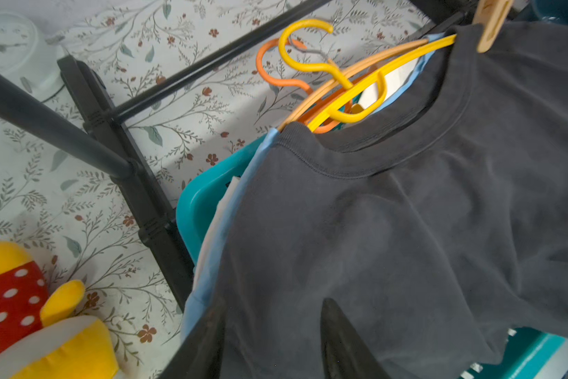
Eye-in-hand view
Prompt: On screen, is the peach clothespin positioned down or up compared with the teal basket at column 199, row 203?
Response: up

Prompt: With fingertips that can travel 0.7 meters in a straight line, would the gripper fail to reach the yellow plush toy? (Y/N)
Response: N.

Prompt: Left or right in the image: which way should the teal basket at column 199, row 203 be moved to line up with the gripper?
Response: right

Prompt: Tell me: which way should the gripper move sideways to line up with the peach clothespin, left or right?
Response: right

